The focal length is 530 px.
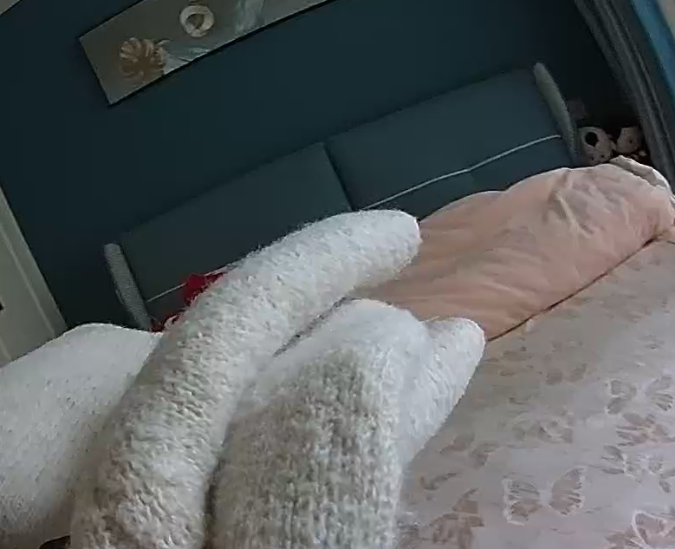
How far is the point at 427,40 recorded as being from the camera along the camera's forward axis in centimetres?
217.5

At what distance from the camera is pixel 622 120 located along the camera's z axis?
7.223 ft

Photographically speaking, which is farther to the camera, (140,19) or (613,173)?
(140,19)

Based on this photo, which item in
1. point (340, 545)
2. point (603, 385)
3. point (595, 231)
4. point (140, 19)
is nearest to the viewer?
point (340, 545)

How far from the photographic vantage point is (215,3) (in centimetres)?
212.1

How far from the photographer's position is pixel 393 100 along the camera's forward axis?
85.88 inches

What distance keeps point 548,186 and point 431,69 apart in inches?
33.27

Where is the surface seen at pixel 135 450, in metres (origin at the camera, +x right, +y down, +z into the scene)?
(-0.032, 0.028, 0.077)

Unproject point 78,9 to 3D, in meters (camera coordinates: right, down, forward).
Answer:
(-1.105, -1.304, 2.078)

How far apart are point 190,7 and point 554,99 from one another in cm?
158.7

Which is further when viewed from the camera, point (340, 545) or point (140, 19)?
point (140, 19)

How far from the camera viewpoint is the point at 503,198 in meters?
1.65

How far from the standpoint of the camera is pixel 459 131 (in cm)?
208.0

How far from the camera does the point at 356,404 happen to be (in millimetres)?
86

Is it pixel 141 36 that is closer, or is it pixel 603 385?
pixel 603 385

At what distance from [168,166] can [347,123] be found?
772 mm

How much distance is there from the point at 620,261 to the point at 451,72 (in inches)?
46.04

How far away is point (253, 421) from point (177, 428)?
0.01 m

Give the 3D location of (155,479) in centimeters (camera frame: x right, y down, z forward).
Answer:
(-2.8, 3.2, 7.5)

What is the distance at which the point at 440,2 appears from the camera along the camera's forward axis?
2168 mm

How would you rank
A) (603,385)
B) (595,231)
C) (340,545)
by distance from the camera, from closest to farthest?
(340,545) < (603,385) < (595,231)

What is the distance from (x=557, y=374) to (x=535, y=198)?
30.36 inches

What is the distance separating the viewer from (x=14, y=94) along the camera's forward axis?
209.8cm
